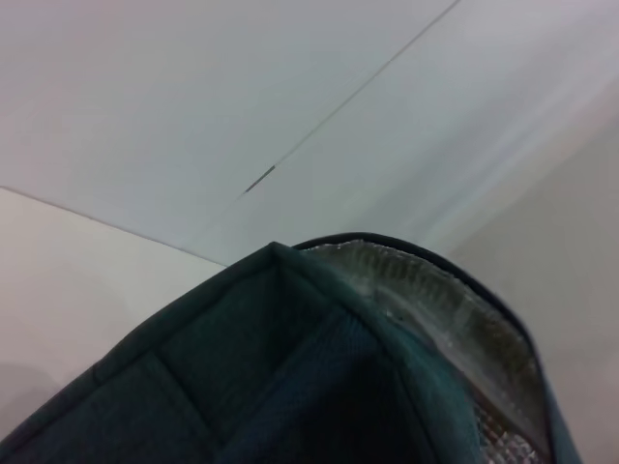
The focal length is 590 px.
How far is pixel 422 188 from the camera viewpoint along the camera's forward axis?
1.018 metres

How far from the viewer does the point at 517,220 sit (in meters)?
1.634

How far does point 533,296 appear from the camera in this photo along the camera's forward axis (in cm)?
161.0

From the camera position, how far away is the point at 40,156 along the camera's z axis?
43.2 cm

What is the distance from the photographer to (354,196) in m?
0.850

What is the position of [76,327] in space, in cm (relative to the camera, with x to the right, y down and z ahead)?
(-14.7, 6.0, 38.6)

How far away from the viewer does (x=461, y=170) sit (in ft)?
3.538

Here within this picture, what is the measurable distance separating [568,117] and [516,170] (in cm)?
16.0

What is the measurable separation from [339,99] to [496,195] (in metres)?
0.931

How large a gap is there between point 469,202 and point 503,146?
214 mm

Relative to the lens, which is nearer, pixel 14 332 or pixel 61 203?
pixel 14 332

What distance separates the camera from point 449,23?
626 millimetres

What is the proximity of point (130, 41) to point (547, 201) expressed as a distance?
1.454 metres

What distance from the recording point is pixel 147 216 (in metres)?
0.576

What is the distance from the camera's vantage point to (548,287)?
160.3 cm

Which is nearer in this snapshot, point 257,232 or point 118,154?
point 118,154

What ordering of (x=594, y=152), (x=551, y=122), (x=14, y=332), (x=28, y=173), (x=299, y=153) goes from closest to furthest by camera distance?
(x=14, y=332)
(x=28, y=173)
(x=299, y=153)
(x=551, y=122)
(x=594, y=152)

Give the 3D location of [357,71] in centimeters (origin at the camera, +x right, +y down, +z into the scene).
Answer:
(5.4, -16.4, 59.0)

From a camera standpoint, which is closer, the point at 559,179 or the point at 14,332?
the point at 14,332

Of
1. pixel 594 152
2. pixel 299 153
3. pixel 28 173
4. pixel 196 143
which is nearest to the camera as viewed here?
pixel 28 173

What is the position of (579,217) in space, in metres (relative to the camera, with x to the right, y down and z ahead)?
(0.742, -0.045, 1.599)

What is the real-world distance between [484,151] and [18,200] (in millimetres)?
842

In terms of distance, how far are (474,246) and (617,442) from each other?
2.036ft
